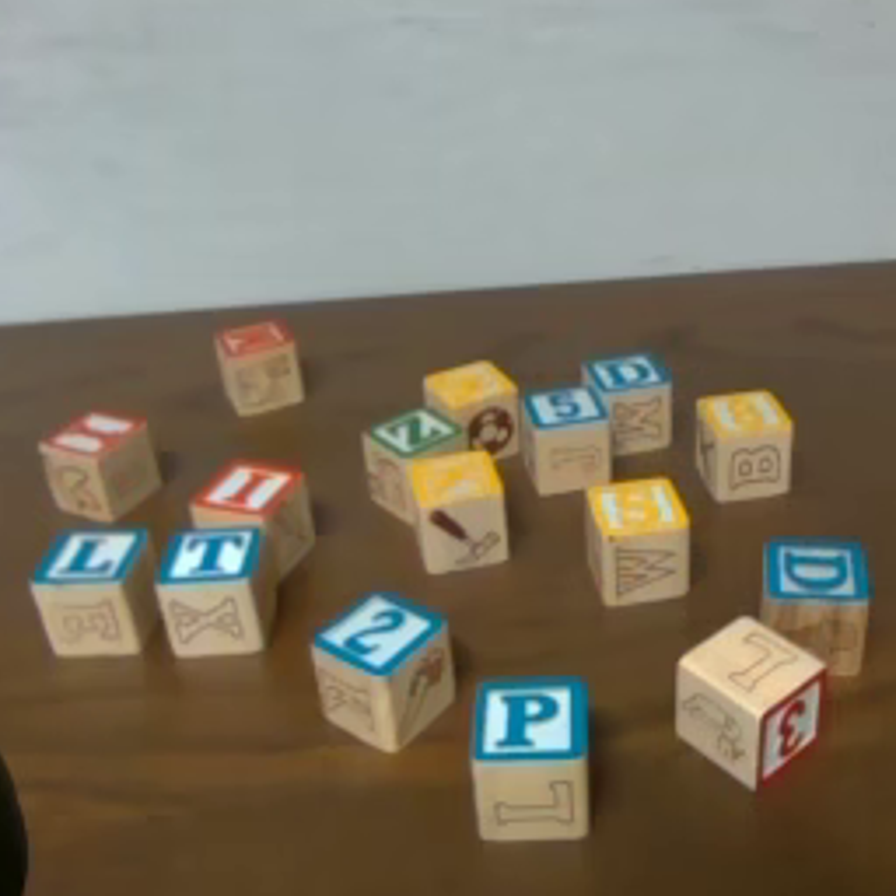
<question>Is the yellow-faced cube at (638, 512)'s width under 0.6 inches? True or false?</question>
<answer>False</answer>
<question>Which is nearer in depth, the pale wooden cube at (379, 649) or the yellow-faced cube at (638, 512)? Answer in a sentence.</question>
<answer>Between the yellow-faced cube at (638, 512) and the pale wooden cube at (379, 649), the nearer to the camera turns out to be the pale wooden cube.</answer>
